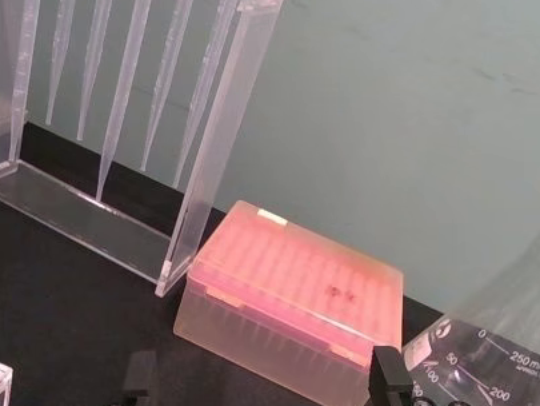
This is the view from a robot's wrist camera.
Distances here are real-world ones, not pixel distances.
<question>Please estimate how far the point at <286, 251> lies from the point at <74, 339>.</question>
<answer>0.126 m</answer>
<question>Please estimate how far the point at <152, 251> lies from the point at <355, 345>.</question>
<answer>0.152 m</answer>
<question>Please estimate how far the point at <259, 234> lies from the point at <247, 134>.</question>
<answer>0.391 m</answer>
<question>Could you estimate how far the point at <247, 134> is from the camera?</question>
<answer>0.683 m</answer>
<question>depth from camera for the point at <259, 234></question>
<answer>0.307 m</answer>
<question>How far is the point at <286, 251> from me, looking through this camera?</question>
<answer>0.302 m</answer>
